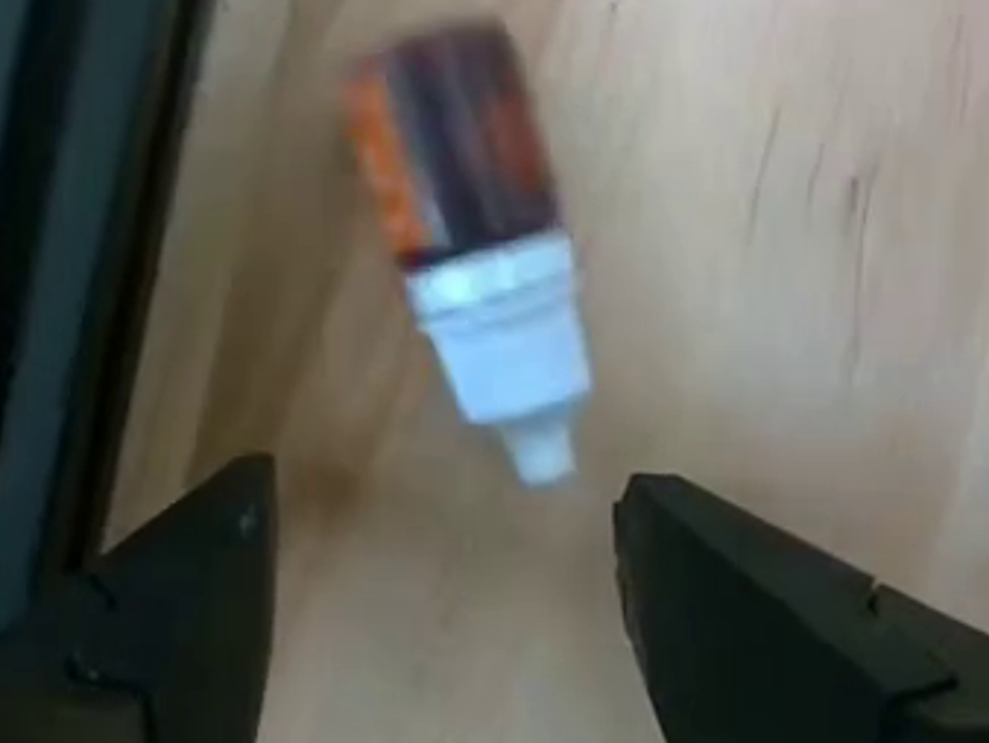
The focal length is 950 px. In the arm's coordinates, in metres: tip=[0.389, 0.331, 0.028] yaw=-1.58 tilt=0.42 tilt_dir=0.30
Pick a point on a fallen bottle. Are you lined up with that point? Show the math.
Fallen bottle: at (472, 235)
Going straight down, the gripper lands at: (460, 499)
Offset right in the image ≈ 0.003 m
Offset up in the image ≈ 0.029 m
Image right, in the arm's axes = (cos(yaw), sin(yaw)) = (cos(-1.58), sin(-1.58)) = (-0.009, -1.000)
Image up, in the arm's axes = (-sin(yaw), cos(yaw)) = (1.000, -0.009)
Move = offset right × image right + offset up × image up = 0.003 × (-0.009, -1.000) + 0.029 × (1.000, -0.009) = (0.029, -0.003) m
Target = tip + move = (0.389, 0.331) + (0.029, -0.003) = (0.418, 0.328) m
Length of the move = √(0.029² + (-0.003)²) = 0.029 m
Lined up (within 0.02 m)? 0.029 ≥ 0.02, so no
